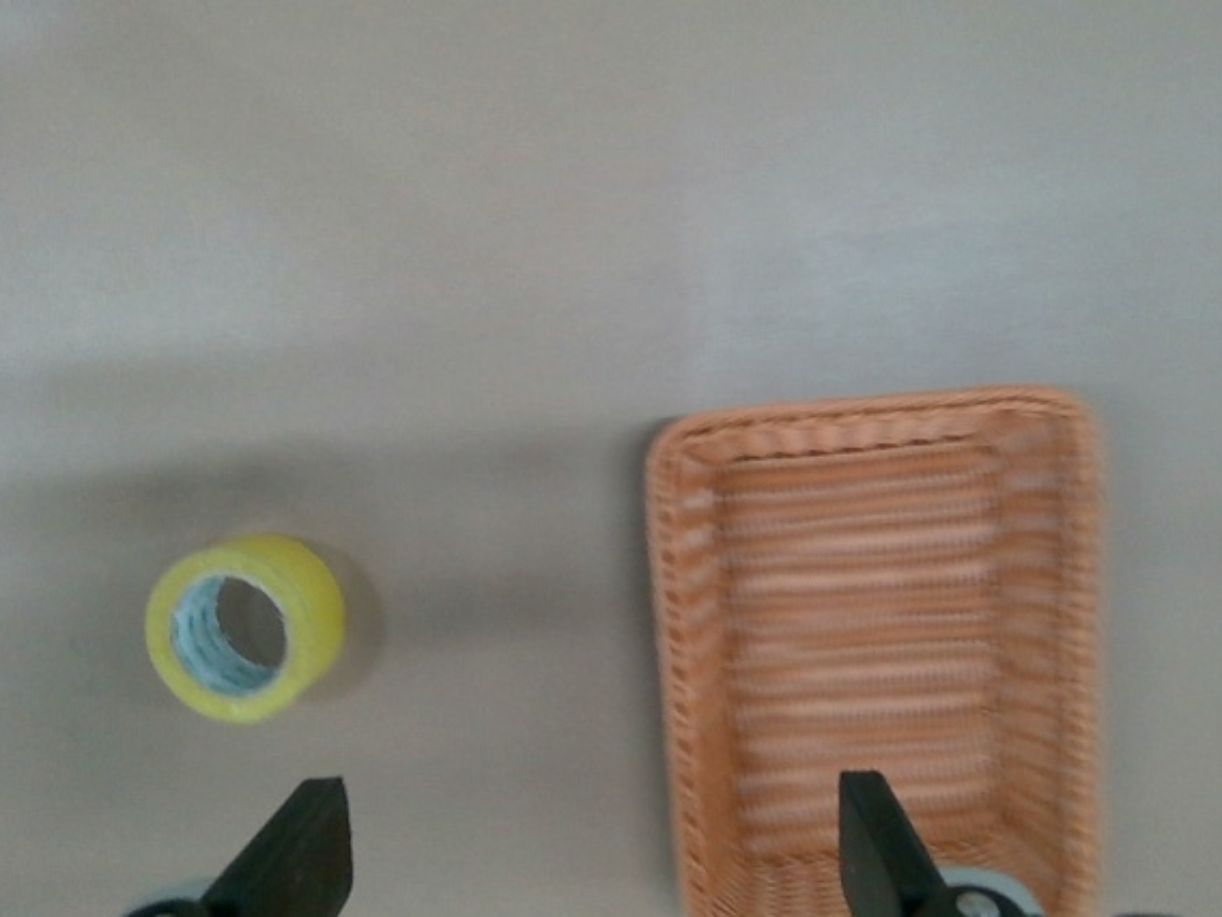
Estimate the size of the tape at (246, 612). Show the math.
Real size ≈ 10.5 cm
Opposite edges: (209, 550), (286, 704)
Size in the image = √((286 - 209)² + (704 - 550)²) = 172 px
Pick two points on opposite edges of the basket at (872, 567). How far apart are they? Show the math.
Real size ≈ 23.9 cm
Opposite edges: (666, 694), (1093, 660)
Size in the image = √((1093 - 666)² + (694 - 660)²) = 428 px
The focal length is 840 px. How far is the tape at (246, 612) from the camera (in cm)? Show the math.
Depth = focal length · real size / size in the image = 840 · 10.5 / 172 = 51.3 cm
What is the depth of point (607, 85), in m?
0.492
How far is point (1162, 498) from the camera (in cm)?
50.9
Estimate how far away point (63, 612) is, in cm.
55.9
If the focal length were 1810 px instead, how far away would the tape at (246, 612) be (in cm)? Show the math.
Depth = focal length · real size / size in the image = 1810 · 10.5 / 172 = 110.5 cm
